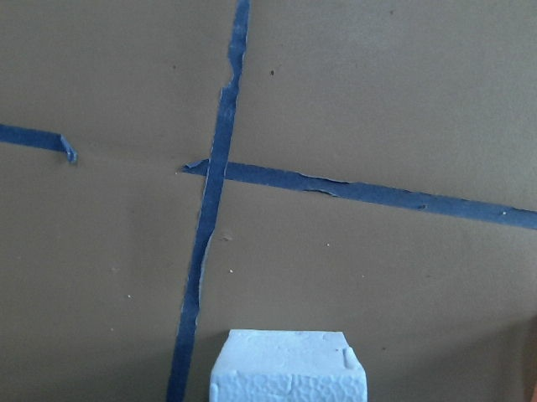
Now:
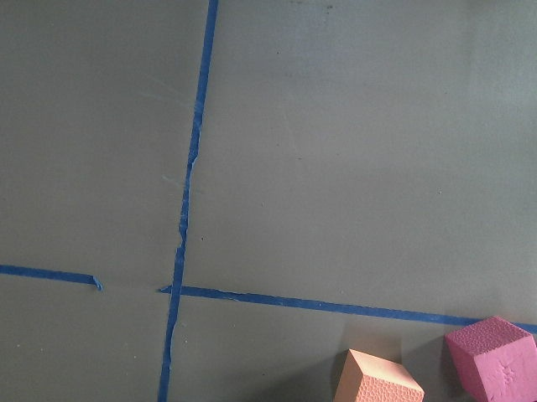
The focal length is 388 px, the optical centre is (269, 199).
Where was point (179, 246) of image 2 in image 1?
[228, 85]
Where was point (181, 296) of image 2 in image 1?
[227, 183]
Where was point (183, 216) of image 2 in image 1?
[237, 29]
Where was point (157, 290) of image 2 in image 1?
[180, 167]
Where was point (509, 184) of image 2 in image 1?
out of view
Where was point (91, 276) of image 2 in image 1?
[57, 136]
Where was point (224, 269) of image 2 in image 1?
[313, 133]
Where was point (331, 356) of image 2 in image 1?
[524, 319]
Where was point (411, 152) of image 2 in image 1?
out of view
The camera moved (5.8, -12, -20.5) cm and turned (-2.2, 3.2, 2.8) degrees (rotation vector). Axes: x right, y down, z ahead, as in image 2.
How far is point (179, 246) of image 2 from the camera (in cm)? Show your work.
Match in image 1: (228, 85)
Lens distortion: small
Corrected for the turn = (228, 85) rotated by (2.2, -3.2, -2.8) degrees = (199, 70)
Shift in y = 70 − 246 = -176 px
Pixels from centre = 70 − 199 = -129 px
Depth = (focal length × move down − pixels from centre × move ahead) / shift = (388 × (-12) − (-129) × (-20.5)) / (-176) = (-4656 − 2644.5) / (-176) = -7300.5 / (-176) = 41.5 cm
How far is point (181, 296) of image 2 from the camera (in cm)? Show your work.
Match in image 1: (227, 183)
Lens distortion: small
Corrected for the turn = (227, 183) rotated by (2.2, -3.2, -2.8) degrees = (204, 170)
Shift in y = 170 − 296 = -126 px
Pixels from centre = 170 − 199 = -29 px
Depth = (focal length × move down − pixels from centre × move ahead) / shift = (388 × (-12) − (-29) × (-20.5)) / (-126) = (-4656 − 594.5) / (-126) = -5250.5 / (-126) = 41.7 cm
